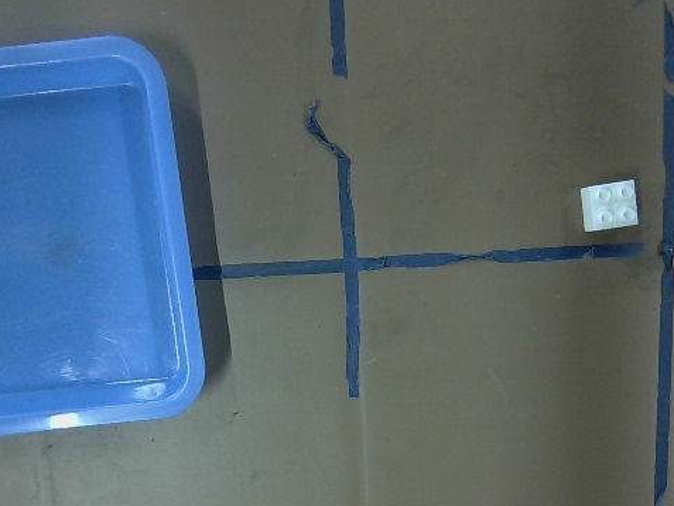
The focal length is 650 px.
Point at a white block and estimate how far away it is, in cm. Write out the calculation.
Position in the image: (608, 204)
Opposite edges: (583, 209), (636, 202)
Size in the image = √((636 - 583)² + (209 - 202)²) = 53 px
Physical size ≈ 3.6 cm
Distance from the camera = focal length × physical size / size in the image = 650 × 3.6 / 53 = 44.2 cm
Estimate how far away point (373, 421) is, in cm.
50.6
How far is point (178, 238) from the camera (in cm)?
45.4
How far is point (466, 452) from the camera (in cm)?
51.1
